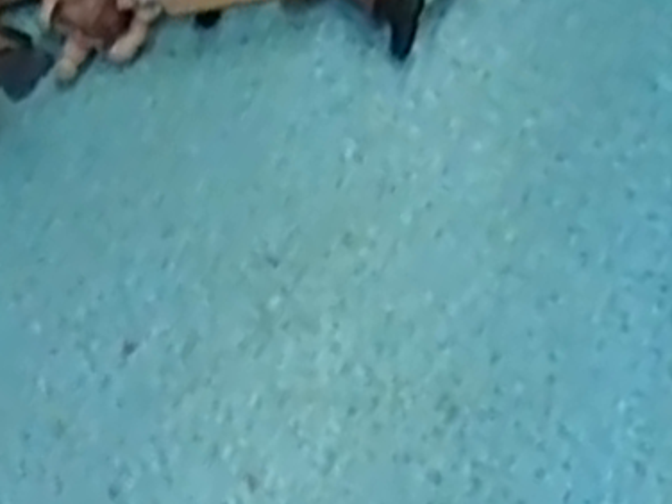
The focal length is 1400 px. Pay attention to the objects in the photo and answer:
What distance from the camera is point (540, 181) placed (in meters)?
0.407

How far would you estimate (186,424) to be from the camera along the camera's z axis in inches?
14.26

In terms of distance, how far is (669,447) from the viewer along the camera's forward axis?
365 mm

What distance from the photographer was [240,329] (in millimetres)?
378

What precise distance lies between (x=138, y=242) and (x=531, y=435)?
11.8cm

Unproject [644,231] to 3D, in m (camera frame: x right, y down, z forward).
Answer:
(0.085, -0.006, 0.396)

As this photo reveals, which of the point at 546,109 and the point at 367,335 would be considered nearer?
the point at 367,335

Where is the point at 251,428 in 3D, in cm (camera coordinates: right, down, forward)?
(-2.2, 4.5, 36.2)

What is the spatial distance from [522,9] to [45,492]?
213mm

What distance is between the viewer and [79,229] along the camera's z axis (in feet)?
1.274

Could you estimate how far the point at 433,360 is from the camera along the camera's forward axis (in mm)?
375

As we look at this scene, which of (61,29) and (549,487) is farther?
(61,29)

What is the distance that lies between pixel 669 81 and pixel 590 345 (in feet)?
0.328

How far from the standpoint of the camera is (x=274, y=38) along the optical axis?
0.432 m

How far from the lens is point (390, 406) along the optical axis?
1.202 ft

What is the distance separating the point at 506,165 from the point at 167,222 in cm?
10.0

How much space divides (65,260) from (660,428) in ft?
0.537

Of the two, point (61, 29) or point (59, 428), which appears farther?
point (61, 29)

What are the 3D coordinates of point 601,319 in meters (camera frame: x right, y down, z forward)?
(0.070, 0.018, 0.381)

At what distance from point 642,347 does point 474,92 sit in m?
0.094

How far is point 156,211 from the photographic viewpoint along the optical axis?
393 mm
